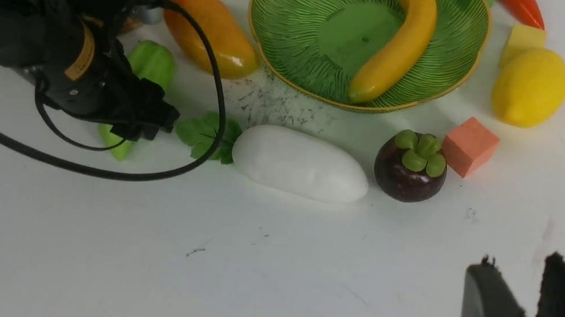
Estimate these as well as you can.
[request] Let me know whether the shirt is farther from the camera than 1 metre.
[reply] I don't see any shirt in this image.
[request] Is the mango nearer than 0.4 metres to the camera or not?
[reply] no
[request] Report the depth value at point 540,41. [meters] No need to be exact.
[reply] From the viewpoint of this photo, point 540,41 is 0.52 metres away.
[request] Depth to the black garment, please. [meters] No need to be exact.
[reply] I can't tell, because I don't see any black garment.
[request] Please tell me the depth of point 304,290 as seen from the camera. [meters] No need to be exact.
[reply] The range from the camera to point 304,290 is 0.44 metres.
